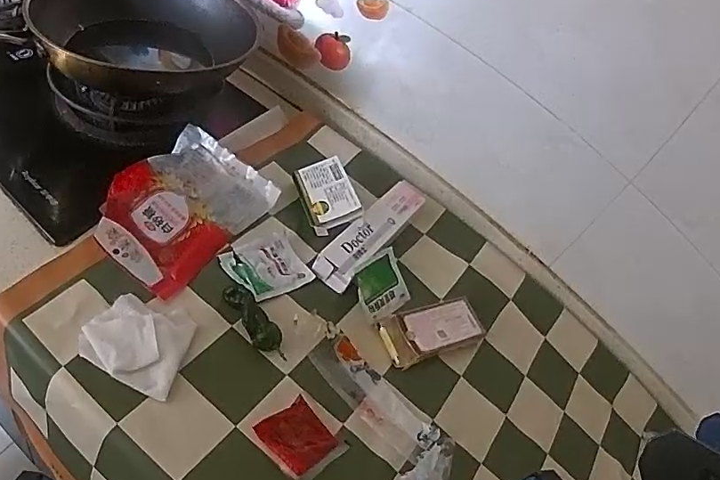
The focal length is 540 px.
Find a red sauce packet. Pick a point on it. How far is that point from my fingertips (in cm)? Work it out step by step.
Where the fingertips would meet: pixel (282, 455), depth ≈ 13.1 cm
Red sauce packet: pixel (295, 435), depth ≈ 51.1 cm
Forward = object depth − fingertip depth = 51.1 − 13.1 = 38.0 cm
Right of the fingertips ≈ 1.3 cm
Down from the fingertips ≈ 8.1 cm
Distance = √(forward² + right² + down²) = √(38.0² + 1.3² + 8.1²) = 38.9 cm
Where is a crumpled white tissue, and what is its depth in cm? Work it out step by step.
Position in the image: (136, 340)
Edges: (91, 318), (184, 361)
Span in the image = √((184 − 91)² + (361 − 318)²) = 102 px
Real span ≈ 10.1 cm
Depth = focal length × real span / span in the image = 540 × 10.1 / 102 = 53.5 cm
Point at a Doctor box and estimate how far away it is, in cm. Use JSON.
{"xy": [363, 240], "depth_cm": 64.4}
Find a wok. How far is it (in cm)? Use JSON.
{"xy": [141, 29], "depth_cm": 70.4}
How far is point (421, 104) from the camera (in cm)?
71.4
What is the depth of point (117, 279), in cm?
54.7
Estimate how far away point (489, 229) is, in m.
0.754
